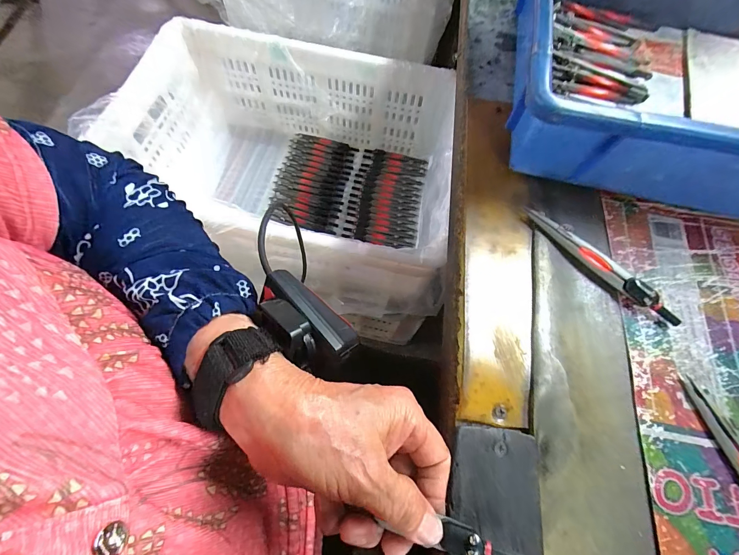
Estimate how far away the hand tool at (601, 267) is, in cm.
24.9
